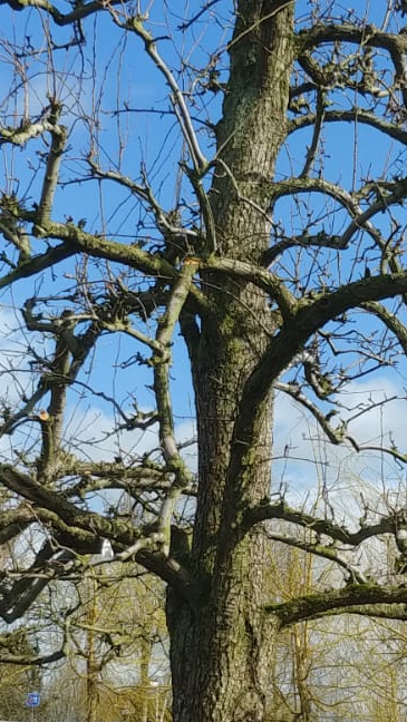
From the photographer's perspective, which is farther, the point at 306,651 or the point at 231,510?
the point at 306,651

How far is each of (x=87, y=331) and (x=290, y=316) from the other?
5.07 feet

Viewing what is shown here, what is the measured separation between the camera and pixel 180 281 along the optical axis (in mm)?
5121

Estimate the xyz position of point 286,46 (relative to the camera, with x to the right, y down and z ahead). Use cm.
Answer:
(41, -156, 631)

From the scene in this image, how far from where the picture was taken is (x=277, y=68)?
626cm

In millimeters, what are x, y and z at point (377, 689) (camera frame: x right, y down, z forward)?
(2466, 4654, 17398)

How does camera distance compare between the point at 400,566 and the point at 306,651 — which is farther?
the point at 306,651

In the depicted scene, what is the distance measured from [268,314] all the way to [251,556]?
1.20 metres

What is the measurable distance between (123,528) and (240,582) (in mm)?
561

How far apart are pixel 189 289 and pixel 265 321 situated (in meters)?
0.77

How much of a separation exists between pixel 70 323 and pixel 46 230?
62 cm

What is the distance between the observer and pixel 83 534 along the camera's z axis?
517 centimetres

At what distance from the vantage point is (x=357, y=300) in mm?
4852

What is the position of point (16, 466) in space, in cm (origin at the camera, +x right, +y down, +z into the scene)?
(-87, 49, 581)

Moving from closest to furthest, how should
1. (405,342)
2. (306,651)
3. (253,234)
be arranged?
1. (405,342)
2. (253,234)
3. (306,651)

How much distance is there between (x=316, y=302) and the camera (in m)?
5.00

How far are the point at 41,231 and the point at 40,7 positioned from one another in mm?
1416

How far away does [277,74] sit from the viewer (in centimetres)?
626

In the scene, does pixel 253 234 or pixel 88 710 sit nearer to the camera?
pixel 253 234

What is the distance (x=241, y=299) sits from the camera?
584 centimetres

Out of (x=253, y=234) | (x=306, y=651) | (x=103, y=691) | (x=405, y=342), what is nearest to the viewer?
(x=405, y=342)

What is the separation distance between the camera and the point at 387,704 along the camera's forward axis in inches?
689

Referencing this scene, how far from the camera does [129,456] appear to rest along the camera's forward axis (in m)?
6.17
